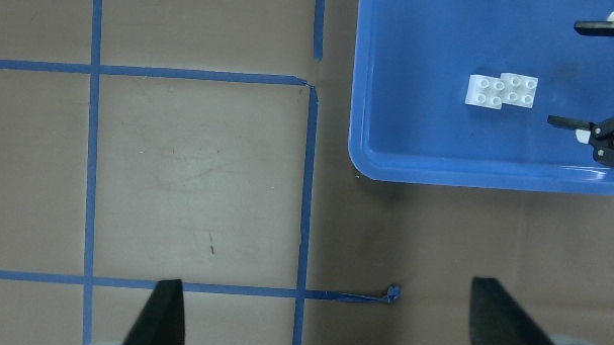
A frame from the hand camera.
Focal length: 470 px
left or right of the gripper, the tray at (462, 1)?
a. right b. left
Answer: a
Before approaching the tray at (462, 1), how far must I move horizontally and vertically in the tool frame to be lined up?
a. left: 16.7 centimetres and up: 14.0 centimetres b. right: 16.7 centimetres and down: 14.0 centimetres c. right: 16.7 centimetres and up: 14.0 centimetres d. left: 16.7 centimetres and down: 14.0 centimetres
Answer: c
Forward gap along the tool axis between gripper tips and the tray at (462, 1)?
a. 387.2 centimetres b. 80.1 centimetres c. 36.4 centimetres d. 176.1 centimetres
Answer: c
